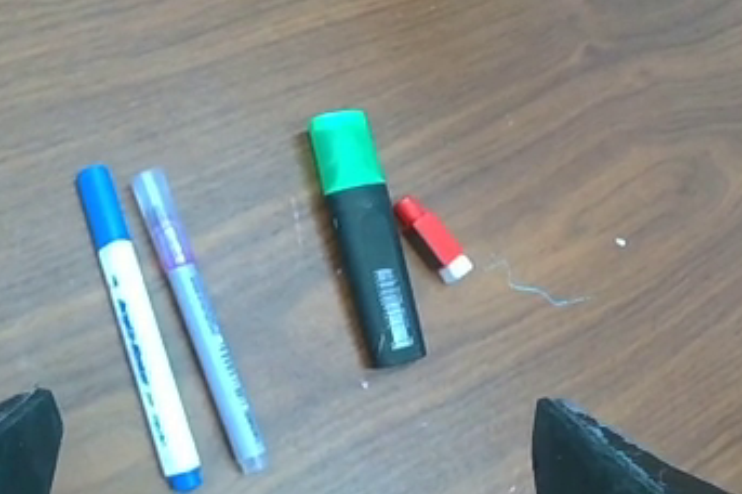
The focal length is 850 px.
Would sliding the small plastic pen cap located at column 340, row 137 rightward in the image start closing the horizontal gap to the blue cap located at column 96, row 183?
No

To widen the gap between the blue cap located at column 96, row 183 and the small plastic pen cap located at column 340, row 137 by moving only the small plastic pen cap located at column 340, row 137, should it be shoved right or left in the image?
Right

